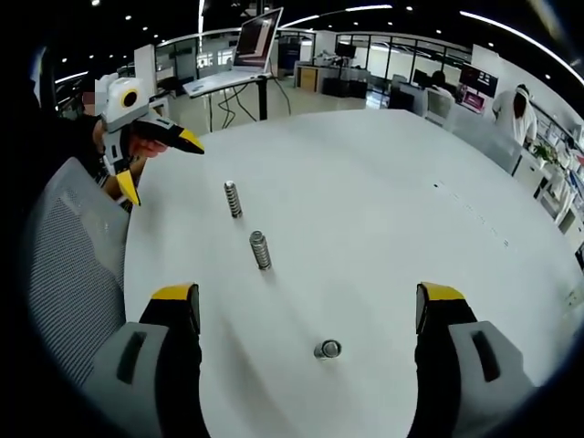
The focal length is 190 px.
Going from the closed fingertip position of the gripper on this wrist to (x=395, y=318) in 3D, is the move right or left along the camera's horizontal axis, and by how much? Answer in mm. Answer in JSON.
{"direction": "right", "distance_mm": 101}

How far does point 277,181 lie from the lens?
359 mm

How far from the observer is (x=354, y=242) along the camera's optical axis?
25.5 cm

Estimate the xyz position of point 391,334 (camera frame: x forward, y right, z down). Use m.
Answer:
(0.156, 0.096, 0.131)

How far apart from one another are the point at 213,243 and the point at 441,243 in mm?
349

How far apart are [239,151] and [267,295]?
36.1cm

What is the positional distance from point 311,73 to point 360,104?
139.9 centimetres

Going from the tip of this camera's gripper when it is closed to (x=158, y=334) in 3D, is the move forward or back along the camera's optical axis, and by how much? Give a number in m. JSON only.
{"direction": "back", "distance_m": 0.078}

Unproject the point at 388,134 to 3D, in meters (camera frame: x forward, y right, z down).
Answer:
(0.564, 0.294, -0.250)

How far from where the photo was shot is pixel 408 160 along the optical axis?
1.506 ft

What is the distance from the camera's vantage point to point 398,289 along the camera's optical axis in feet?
0.647

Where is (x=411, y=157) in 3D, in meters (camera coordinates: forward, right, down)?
(0.469, 0.313, -0.148)

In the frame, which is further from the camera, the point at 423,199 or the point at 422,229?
the point at 423,199

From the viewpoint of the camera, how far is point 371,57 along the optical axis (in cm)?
354.2

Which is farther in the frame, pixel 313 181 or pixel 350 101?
pixel 350 101

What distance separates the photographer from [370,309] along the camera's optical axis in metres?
0.180

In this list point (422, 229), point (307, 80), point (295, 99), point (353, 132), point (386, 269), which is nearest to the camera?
point (386, 269)

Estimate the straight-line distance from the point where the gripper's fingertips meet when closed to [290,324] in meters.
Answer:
0.070

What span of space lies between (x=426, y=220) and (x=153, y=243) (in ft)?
1.488

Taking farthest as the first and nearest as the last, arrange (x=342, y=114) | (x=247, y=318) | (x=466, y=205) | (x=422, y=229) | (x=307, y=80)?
(x=307, y=80), (x=342, y=114), (x=466, y=205), (x=422, y=229), (x=247, y=318)

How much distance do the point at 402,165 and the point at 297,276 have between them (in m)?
0.398

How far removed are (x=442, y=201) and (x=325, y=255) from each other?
11.96 inches

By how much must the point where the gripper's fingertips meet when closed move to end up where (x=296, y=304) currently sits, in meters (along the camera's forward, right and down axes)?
(0.062, -0.008, 0.038)

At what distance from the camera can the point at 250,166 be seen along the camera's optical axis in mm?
395

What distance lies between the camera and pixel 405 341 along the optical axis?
0.482 feet

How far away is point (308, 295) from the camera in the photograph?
7.69 inches

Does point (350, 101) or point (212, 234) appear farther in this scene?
point (350, 101)
